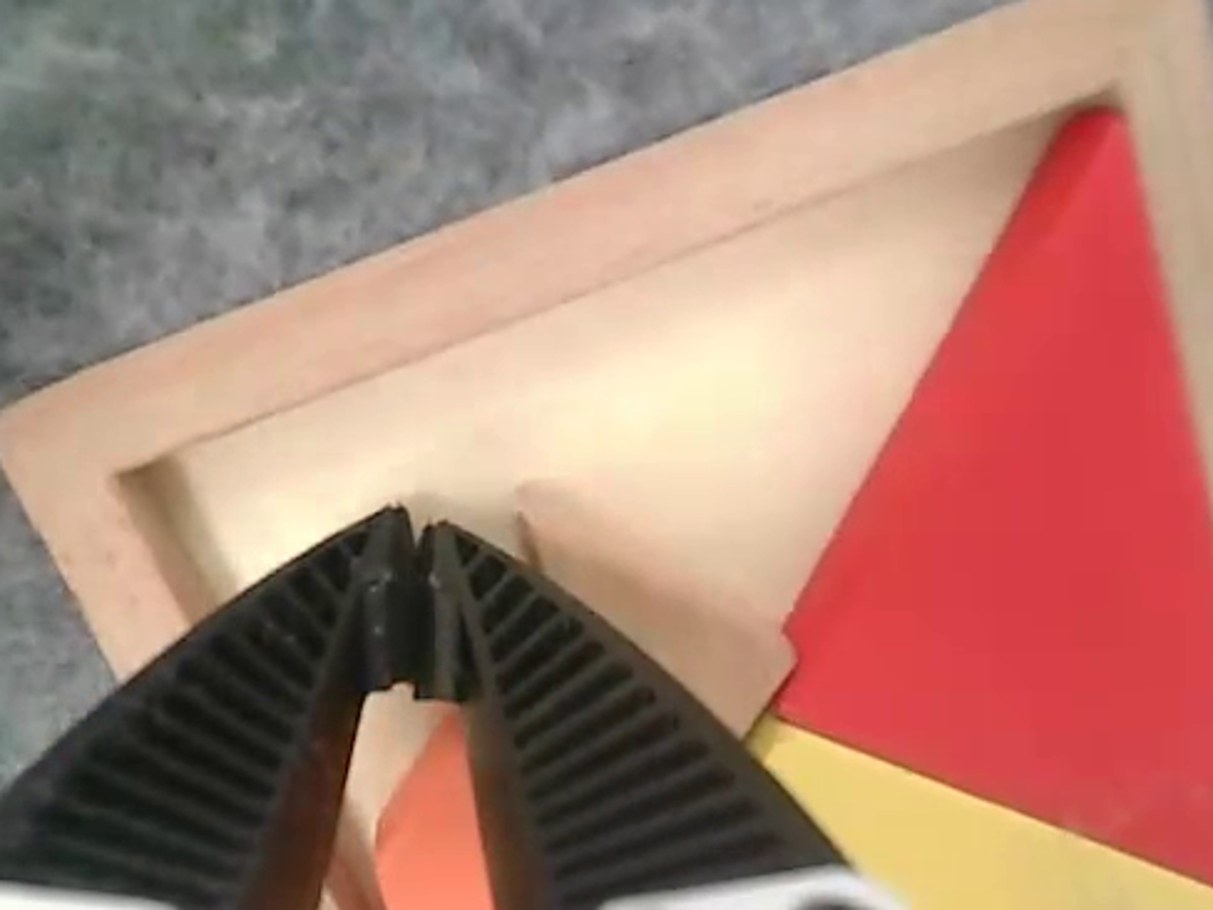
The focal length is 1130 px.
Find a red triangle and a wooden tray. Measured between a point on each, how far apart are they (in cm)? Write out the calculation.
Red triangle: pixel (1012, 627), depth ≈ 12.1 cm
Wooden tray: pixel (687, 334), depth ≈ 11.9 cm
Gap across the image ≈ 4.7 cm
Depth gap = 12.1 - 11.9 = 0.2 cm
Straight-line distance = sqrt(gap across the image^2 + depth gap^2) = sqrt(4.7^2 + 0.2^2) = 4.7 cm
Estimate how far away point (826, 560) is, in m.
0.126
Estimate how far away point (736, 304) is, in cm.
11.9
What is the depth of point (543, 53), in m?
0.112
